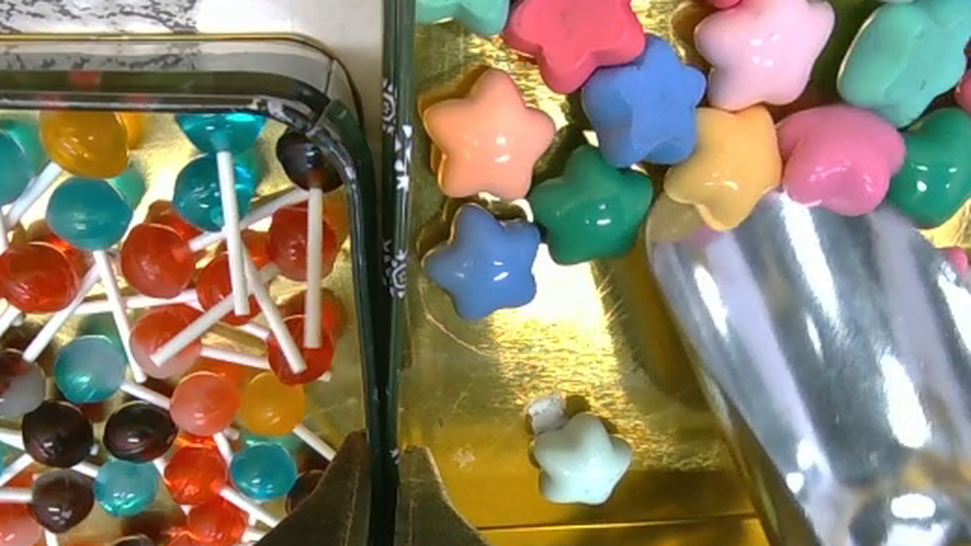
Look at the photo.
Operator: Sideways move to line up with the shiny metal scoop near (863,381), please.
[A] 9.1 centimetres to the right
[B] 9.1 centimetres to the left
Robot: [A] 9.1 centimetres to the right
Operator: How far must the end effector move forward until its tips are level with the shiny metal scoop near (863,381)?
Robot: 0.8 centimetres
